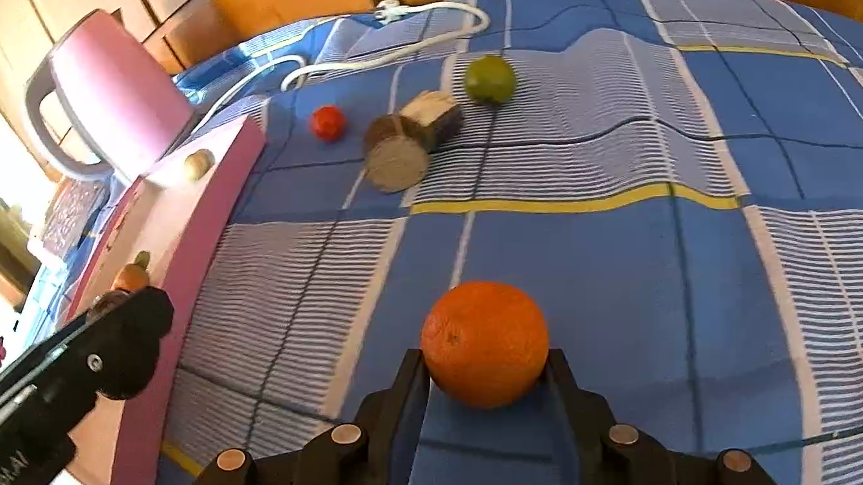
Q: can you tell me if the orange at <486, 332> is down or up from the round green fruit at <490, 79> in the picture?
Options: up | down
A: down
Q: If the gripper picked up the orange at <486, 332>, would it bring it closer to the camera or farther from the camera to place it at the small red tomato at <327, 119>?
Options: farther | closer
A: farther
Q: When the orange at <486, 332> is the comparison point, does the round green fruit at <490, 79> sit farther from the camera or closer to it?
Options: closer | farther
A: farther
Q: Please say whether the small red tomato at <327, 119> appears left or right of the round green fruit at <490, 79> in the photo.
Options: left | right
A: left
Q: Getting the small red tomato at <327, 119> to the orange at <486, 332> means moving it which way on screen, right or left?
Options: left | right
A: right
